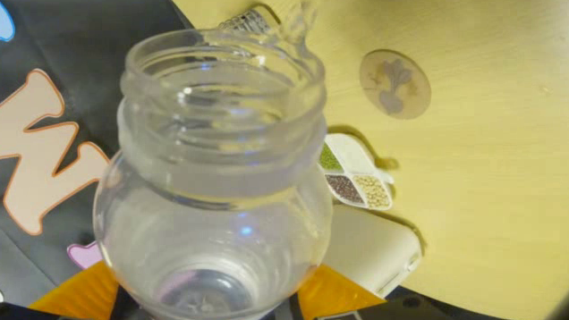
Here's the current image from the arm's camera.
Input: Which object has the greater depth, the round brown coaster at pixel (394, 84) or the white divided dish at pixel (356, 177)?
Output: the white divided dish
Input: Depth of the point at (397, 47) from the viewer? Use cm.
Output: 25.6 cm
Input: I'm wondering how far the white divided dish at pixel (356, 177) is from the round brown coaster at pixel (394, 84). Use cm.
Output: 20.0 cm
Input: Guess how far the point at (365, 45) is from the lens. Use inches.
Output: 11.1 in
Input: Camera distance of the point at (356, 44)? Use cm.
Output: 29.0 cm
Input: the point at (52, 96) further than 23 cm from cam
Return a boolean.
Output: true
